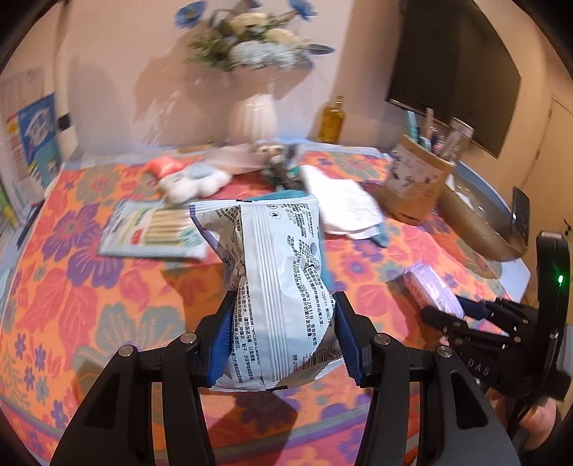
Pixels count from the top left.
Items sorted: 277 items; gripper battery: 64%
depth of the white plush toy at pixel <193, 181>
=> 25.5 centimeters
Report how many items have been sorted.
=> 277 items have been sorted.
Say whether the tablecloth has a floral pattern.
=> Yes, the tablecloth has a floral pattern.
I want to know how far the amber bottle at pixel <331, 120> is from the point at pixel <276, 283>.
=> 50.6 centimeters
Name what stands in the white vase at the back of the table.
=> A bunch of flowers.
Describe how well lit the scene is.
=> The scene is brightly lit, with soft shadows on the back wall.
